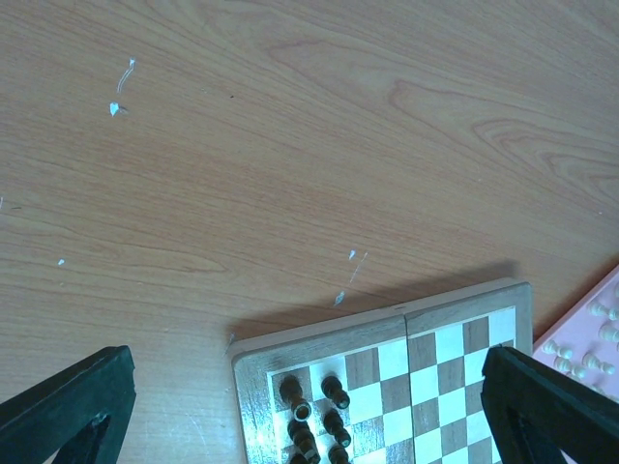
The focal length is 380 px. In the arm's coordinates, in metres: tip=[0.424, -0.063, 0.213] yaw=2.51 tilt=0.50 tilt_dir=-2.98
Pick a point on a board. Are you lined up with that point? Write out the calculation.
Board: pixel (407, 362)
Where the gripper would land: (213, 259)
Gap right in the picture: about 0.154 m
Gap up in the picture: about -0.092 m
Picture right, in the arm's axes = (cos(yaw), sin(yaw)) = (cos(2.51), sin(2.51)) = (-0.807, 0.590)
Picture up, in the arm's axes = (-sin(yaw), cos(yaw)) = (-0.590, -0.807)
Move = gap right * picture right + gap up * picture up = 0.154 * (-0.807, 0.590) + (-0.092) * (-0.590, -0.807) = (-0.070, 0.165) m
New position = tip + move = (0.424, -0.063) + (-0.070, 0.165) = (0.354, 0.102) m
Distance to move = sqrt((-0.070)^2 + 0.165^2) = 0.179 m
Lined up (within 0.02 m)? 0.179 >= 0.02, so no
